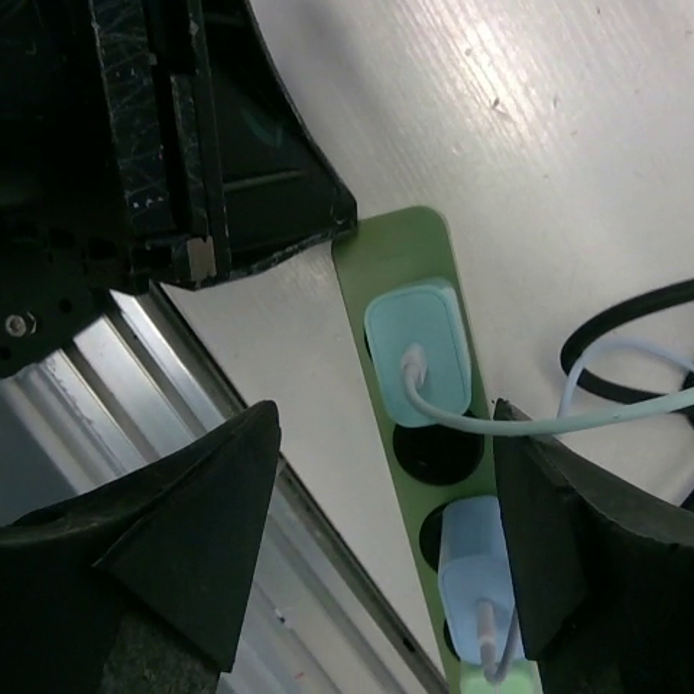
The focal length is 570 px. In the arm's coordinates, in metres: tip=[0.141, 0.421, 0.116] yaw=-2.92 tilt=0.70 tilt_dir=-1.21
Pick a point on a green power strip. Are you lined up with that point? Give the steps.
Green power strip: pixel (399, 249)
Where the gripper would land if lowered straight down: (398, 386)
Error right in the picture ≈ -0.005 m
Error up in the picture ≈ 0.042 m
Picture right, in the arm's axes = (cos(yaw), sin(yaw)) = (cos(-2.92), sin(-2.92)) = (-0.976, -0.220)
Picture up, in the arm's axes = (-sin(yaw), cos(yaw)) = (0.220, -0.976)
Move = error right · picture right + error up · picture up = -0.005 · (-0.976, -0.220) + 0.042 · (0.220, -0.976) = (0.014, -0.040) m
Goal = tip + move = (0.141, 0.421) + (0.014, -0.040) = (0.155, 0.381) m
Length of the move = √(0.014² + (-0.040)²) = 0.042 m
Lined up (within 0.02 m)? 0.042 ≥ 0.02, so no
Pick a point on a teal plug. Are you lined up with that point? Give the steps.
Teal plug: pixel (412, 321)
Where the gripper would land if lowered straight down: (398, 386)
Error right in the picture ≈ 0.004 m
Error up in the picture ≈ 0.020 m
Picture right, in the arm's axes = (cos(yaw), sin(yaw)) = (cos(-2.92), sin(-2.92)) = (-0.976, -0.220)
Picture up, in the arm's axes = (-sin(yaw), cos(yaw)) = (0.220, -0.976)
Move = error right · picture right + error up · picture up = 0.004 · (-0.976, -0.220) + 0.020 · (0.220, -0.976) = (0.000, -0.020) m
Goal = tip + move = (0.141, 0.421) + (0.000, -0.020) = (0.141, 0.401) m
Length of the move = √(0.000² + (-0.020)²) = 0.02000 m
Lined up (within 0.02 m)? 0.02000 ≥ 0.02, so no
